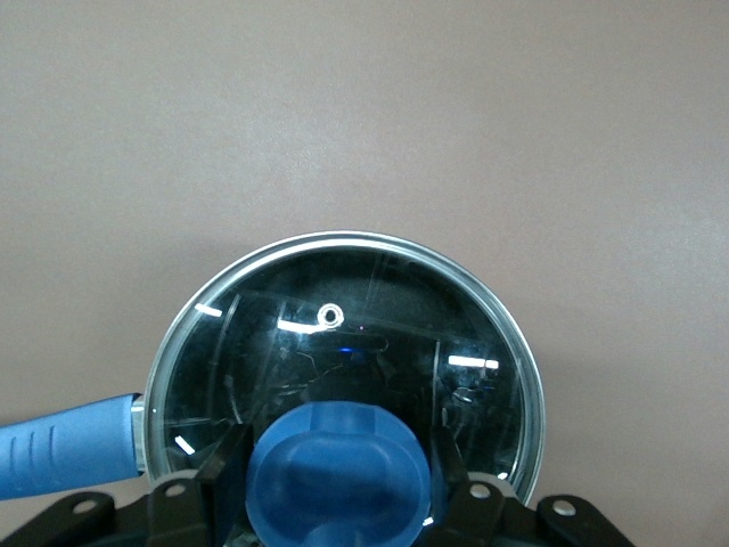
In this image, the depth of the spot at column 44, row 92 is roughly 26.3 cm.
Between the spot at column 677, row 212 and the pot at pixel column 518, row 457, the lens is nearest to the pot at pixel column 518, row 457.
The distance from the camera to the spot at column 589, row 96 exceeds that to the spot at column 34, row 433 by 8.1 cm.
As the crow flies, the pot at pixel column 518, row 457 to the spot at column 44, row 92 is 32.8 cm.
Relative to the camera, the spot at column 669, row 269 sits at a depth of 27.4 cm.
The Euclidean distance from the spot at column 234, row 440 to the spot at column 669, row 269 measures 27.3 cm.
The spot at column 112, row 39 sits 26.2 cm from the camera.
